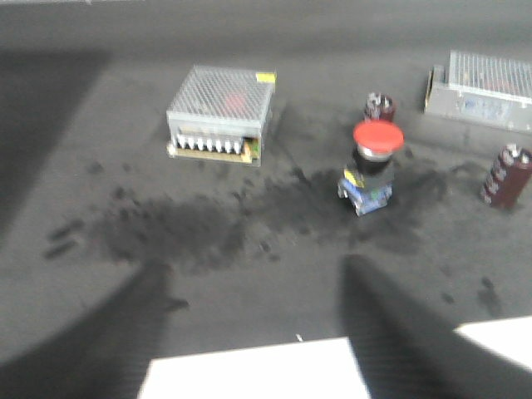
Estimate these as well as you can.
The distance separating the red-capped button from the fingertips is 24 cm.
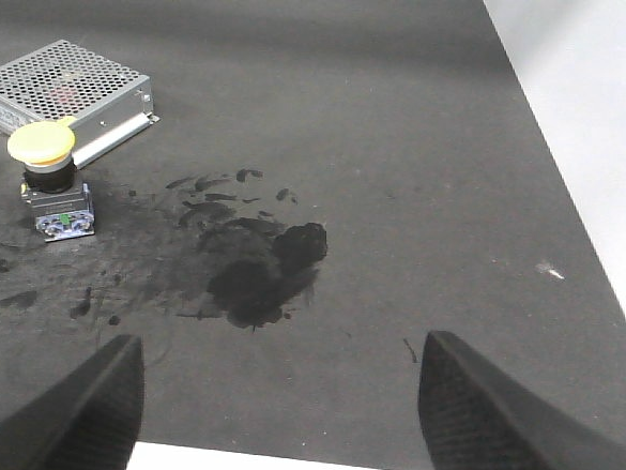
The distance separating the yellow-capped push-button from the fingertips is 27 cm.
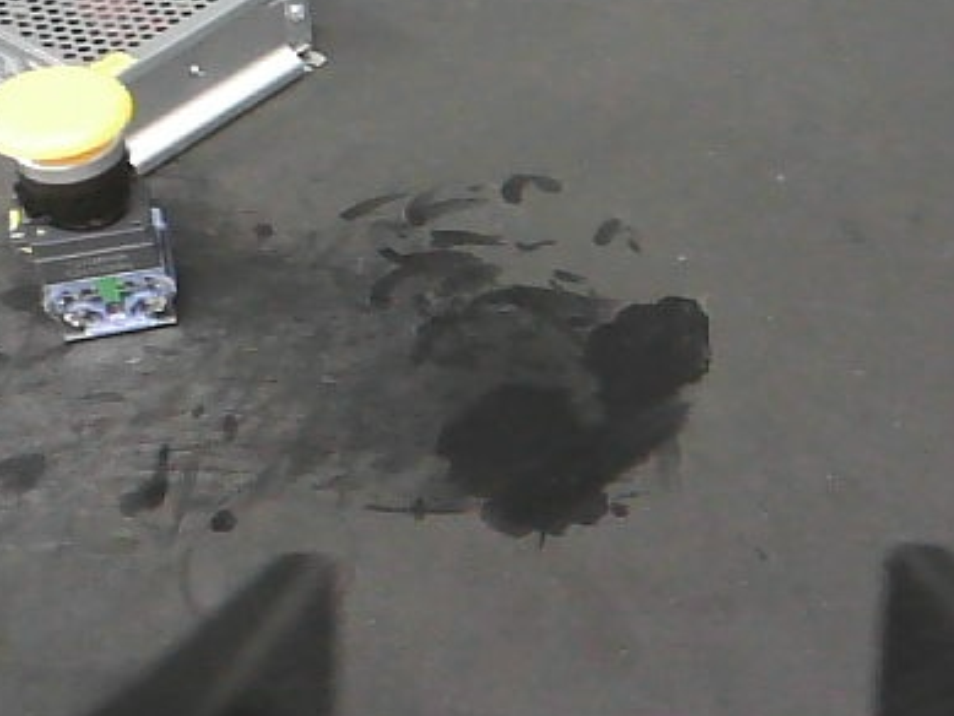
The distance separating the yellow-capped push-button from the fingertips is 27 cm.
